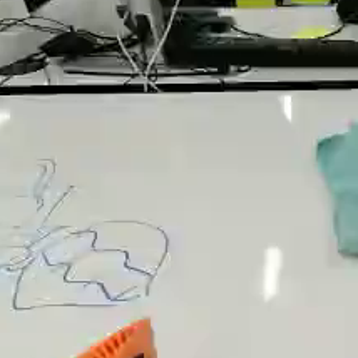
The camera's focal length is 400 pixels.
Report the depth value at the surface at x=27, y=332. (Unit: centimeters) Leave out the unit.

32.6

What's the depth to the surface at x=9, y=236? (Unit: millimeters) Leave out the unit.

441

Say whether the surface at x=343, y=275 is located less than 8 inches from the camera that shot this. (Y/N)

N

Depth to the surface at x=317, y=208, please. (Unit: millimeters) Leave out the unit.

387

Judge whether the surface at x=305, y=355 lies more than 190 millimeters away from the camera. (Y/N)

Y

